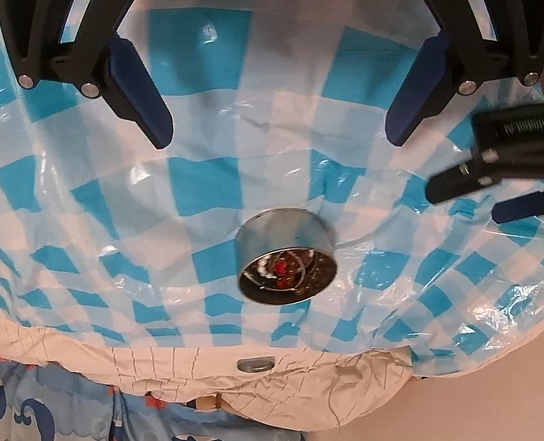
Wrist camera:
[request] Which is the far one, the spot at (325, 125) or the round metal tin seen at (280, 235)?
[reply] Comparing how far the spot at (325, 125) and the round metal tin seen at (280, 235) are from the camera, the farther is the round metal tin seen at (280, 235).
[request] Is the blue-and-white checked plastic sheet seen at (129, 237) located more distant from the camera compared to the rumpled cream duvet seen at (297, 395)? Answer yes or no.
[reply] No
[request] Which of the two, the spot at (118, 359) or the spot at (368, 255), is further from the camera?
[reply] Of the spot at (118, 359) and the spot at (368, 255), the one with the larger depth is the spot at (118, 359).
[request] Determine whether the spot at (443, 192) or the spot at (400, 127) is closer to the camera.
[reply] Of the spot at (443, 192) and the spot at (400, 127), the one in front from the camera's view is the spot at (400, 127).
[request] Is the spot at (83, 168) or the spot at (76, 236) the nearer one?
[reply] Of the spot at (83, 168) and the spot at (76, 236), nearest the camera position is the spot at (83, 168).
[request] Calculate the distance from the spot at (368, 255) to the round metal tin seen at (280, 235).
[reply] The distance of the spot at (368, 255) from the round metal tin seen at (280, 235) is about 0.123 meters.
